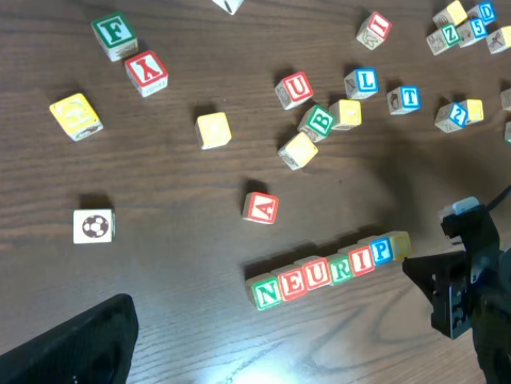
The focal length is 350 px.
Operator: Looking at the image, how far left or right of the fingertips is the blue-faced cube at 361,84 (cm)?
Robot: That's 7.5 cm right.
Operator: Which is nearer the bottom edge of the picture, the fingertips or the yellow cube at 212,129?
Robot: The fingertips are nearer the bottom of the picture than the yellow cube at 212,129.
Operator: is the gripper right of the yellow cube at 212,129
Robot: yes
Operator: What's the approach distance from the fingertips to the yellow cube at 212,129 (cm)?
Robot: 28.6 cm in the pointing direction.
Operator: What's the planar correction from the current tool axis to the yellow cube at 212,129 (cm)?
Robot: Move 9.4 cm left and 2.9 cm down.
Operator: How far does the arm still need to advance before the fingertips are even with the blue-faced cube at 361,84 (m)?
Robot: Around 0.381 m forward.
